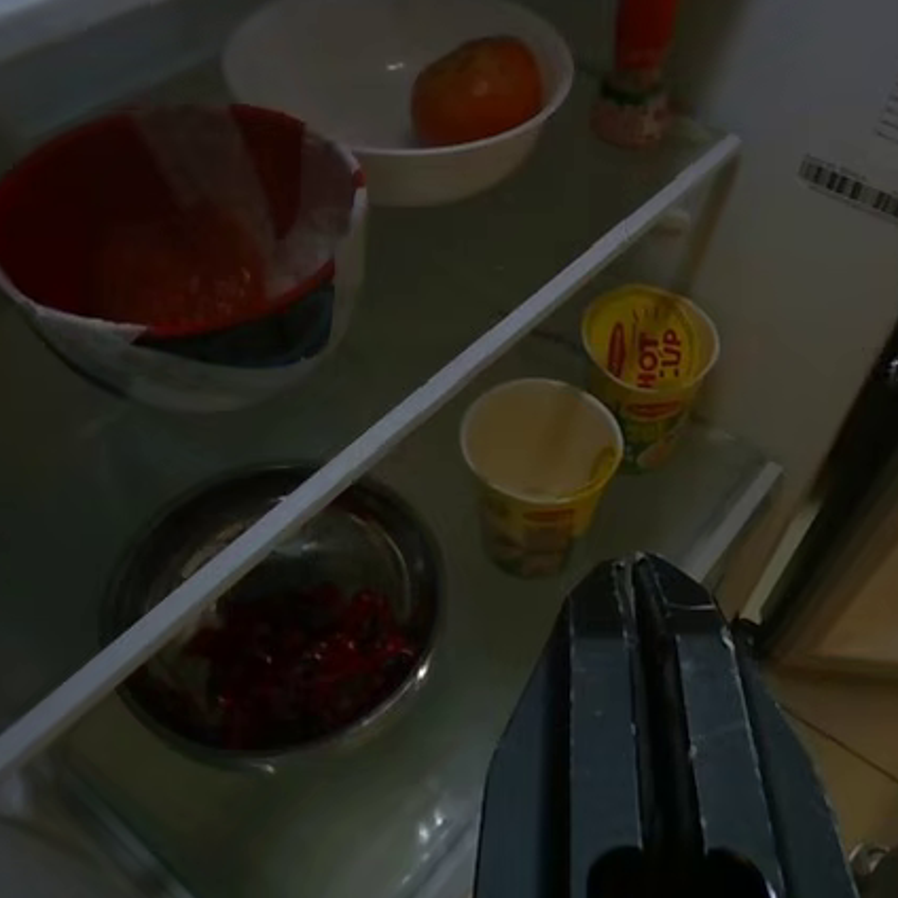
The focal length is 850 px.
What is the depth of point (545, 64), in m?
0.456
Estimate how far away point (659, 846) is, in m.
0.069
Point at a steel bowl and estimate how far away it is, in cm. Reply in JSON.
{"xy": [367, 541], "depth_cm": 56.7}
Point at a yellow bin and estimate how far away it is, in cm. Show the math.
Pixel: (649, 339)
Edge pixels: (622, 289), (683, 427)
Apparent size = sqrt((683 - 622)^2 + (427 - 289)^2) = 151 px
Real size ≈ 10.9 cm
Depth = focal length * real size / apparent size = 850 * 10.9 / 151 = 61.4 cm
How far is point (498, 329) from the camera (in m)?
0.411
